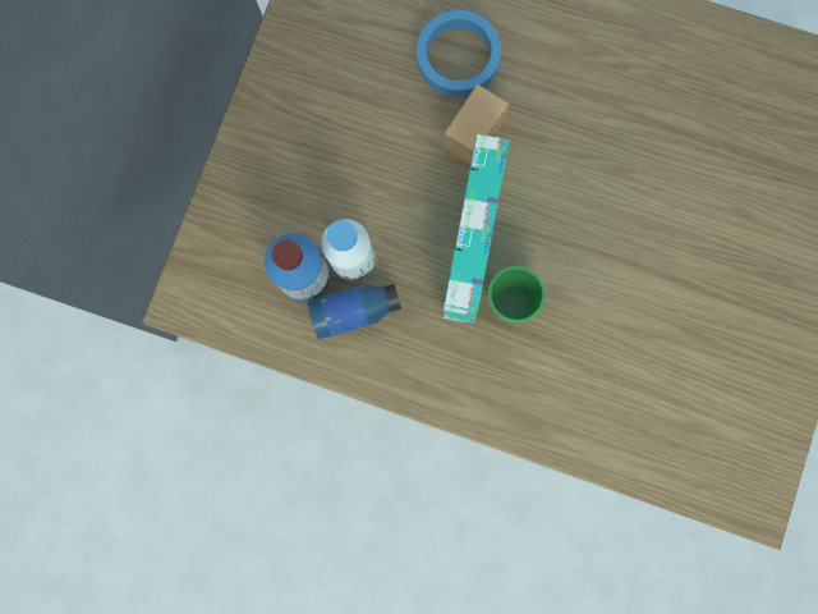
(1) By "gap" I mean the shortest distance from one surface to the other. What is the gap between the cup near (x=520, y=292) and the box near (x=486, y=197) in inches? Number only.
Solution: 0.3
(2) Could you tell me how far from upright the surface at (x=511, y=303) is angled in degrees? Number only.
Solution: 90
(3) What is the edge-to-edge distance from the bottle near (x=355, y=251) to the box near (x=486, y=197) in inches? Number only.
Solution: 3.5
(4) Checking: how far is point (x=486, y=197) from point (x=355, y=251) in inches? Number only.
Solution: 5.7
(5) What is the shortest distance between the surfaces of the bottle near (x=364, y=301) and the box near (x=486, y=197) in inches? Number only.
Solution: 1.9
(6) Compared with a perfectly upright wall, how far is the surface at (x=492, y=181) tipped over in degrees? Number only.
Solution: 90
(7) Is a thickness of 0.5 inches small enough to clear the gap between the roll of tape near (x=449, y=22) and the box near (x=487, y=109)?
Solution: no
